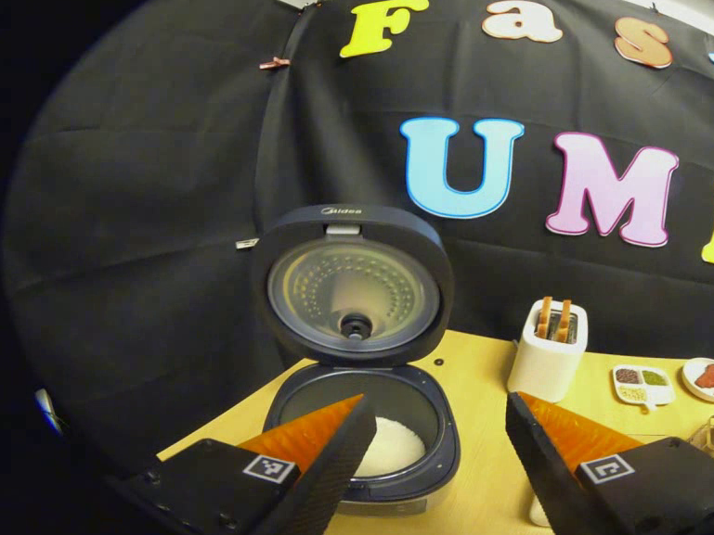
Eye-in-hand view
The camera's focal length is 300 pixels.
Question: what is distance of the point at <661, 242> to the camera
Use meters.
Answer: 0.429

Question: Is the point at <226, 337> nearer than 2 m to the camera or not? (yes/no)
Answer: Yes

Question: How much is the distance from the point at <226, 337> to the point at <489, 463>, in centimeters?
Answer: 84.0

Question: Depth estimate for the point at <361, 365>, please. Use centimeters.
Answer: 39.6

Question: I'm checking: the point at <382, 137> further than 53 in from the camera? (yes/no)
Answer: No

